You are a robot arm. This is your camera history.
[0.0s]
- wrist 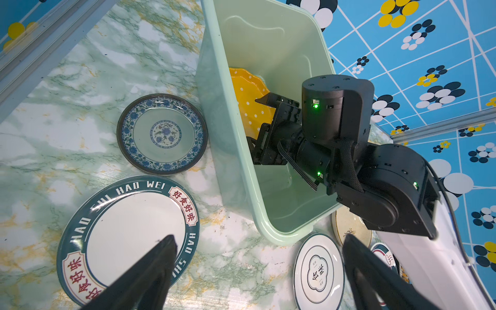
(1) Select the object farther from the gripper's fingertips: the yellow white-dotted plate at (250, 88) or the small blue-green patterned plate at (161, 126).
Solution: the yellow white-dotted plate
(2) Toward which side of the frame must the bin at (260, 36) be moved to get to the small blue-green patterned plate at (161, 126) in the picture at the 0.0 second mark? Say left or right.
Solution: left
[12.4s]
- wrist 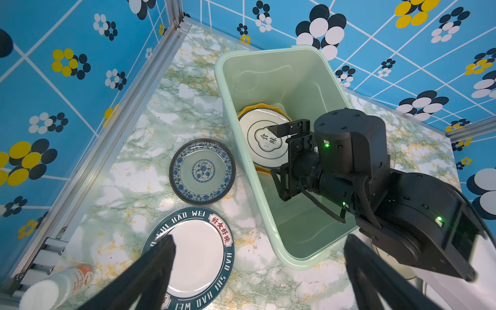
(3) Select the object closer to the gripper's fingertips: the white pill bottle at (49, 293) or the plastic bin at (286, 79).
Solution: the white pill bottle
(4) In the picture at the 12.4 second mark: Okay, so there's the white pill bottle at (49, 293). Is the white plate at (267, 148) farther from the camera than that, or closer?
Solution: farther
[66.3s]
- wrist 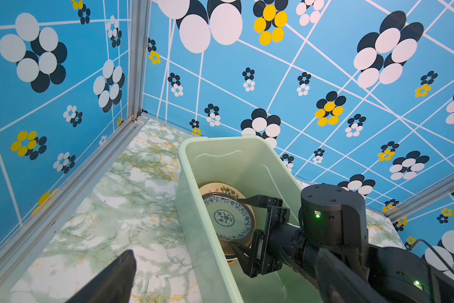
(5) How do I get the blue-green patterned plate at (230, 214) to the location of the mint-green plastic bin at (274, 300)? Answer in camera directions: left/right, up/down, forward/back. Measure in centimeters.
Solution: 10 cm to the right, 17 cm down, 5 cm back
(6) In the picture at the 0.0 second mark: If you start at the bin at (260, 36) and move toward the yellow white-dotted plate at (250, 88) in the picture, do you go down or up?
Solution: down
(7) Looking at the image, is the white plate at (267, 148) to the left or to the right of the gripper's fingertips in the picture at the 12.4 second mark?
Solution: right
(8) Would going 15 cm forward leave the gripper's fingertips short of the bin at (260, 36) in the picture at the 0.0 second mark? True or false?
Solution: true
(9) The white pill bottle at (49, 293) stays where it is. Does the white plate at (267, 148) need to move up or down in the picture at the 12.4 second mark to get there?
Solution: down
